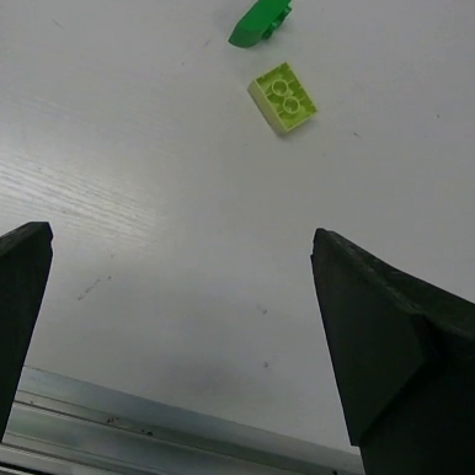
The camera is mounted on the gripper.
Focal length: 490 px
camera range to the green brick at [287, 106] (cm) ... 37.7
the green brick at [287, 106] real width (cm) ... 3.6
